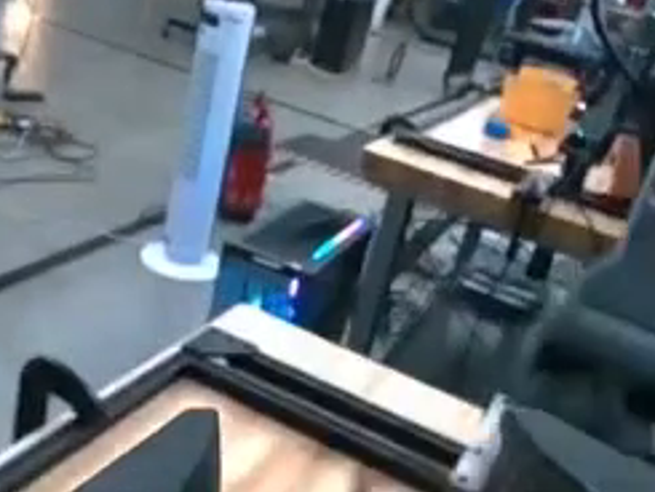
In this photo, of pixel x=188, y=284 and pixel x=70, y=167, the one closer to the camera is pixel x=188, y=284.
In this photo, of pixel x=632, y=314 and pixel x=172, y=62, the one closer to the camera is pixel x=632, y=314.
In this photo, of pixel x=30, y=290 and pixel x=167, y=394, the one closer to the camera is pixel x=167, y=394.
Pixel x=113, y=327 is at a depth of 256 cm.
In the real scene, pixel x=70, y=167 and pixel x=113, y=327 are separated by 132 cm, point to point.
Pixel x=188, y=284 and pixel x=172, y=62 are 295 cm apart.
